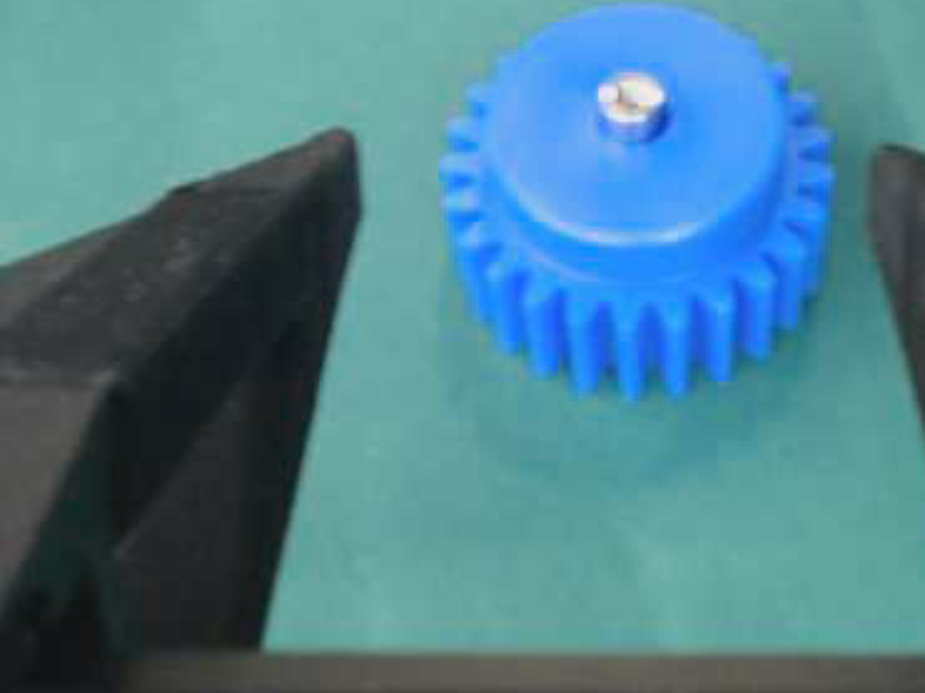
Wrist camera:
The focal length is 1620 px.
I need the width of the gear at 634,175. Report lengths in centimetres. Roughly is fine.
8 centimetres
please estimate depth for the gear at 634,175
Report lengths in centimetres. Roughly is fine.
31 centimetres
